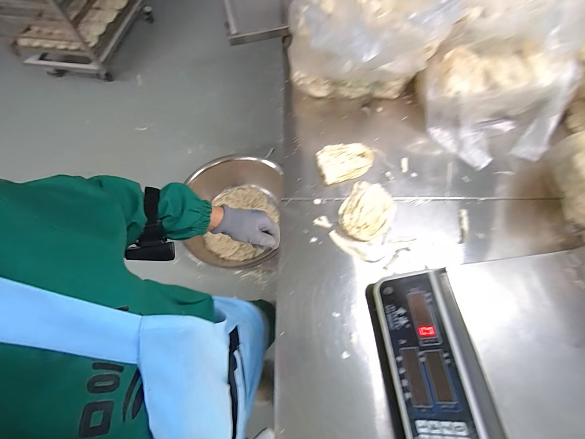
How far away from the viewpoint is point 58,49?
168.5 cm

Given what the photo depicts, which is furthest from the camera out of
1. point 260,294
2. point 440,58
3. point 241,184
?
point 241,184

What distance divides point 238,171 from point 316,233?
989mm

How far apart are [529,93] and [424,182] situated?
30.2 cm

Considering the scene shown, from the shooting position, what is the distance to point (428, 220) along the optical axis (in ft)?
1.954

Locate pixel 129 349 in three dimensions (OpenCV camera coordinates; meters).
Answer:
(-0.113, 0.091, 0.187)

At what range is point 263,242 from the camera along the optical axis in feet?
1.604

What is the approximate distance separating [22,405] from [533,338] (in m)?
0.556

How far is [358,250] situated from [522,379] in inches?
12.14

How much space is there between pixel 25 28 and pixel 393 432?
8.513 ft

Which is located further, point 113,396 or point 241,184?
point 241,184

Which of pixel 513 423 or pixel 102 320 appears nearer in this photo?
pixel 102 320

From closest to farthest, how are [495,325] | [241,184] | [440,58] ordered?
[495,325]
[440,58]
[241,184]

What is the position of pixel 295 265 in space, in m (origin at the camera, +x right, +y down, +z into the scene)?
(0.005, 0.098, 0.576)

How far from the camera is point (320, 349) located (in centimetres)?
50.2

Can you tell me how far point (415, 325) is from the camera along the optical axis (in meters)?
0.444

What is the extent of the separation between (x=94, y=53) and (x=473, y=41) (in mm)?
2097

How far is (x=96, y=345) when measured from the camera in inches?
6.84

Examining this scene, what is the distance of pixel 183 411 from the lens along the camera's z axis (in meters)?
0.207

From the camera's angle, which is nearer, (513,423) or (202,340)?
(202,340)

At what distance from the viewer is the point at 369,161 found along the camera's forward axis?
0.646m

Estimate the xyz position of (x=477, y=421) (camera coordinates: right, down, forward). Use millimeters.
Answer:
(252, 275, 366)

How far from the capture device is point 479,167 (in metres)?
0.646
